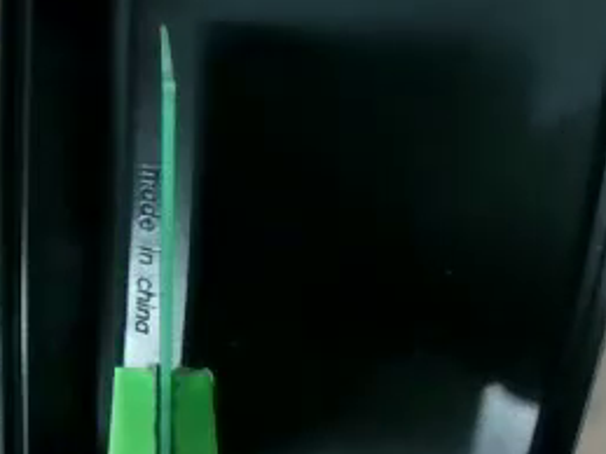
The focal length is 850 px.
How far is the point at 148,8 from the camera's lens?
184 millimetres

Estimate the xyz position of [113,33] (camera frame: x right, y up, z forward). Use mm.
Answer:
(-44, 45, 189)

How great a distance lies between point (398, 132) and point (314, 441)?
0.07 meters

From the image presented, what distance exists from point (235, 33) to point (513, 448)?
0.338 feet

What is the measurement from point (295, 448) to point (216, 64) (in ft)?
0.29

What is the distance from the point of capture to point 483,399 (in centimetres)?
16.2

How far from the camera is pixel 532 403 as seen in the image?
0.516 ft

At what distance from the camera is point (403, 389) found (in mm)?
172

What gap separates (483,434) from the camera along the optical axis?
0.537 feet

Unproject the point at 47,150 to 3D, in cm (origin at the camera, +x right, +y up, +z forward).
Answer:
(-5.8, 1.7, 18.3)

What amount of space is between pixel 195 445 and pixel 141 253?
86 mm

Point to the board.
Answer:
(167, 200)

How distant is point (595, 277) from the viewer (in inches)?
4.65

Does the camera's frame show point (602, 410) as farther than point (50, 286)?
No

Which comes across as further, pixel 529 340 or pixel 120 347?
pixel 120 347

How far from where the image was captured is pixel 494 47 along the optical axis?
0.15m

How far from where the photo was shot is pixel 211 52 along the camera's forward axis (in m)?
0.18

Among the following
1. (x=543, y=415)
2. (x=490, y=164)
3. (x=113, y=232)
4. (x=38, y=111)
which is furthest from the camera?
(x=113, y=232)
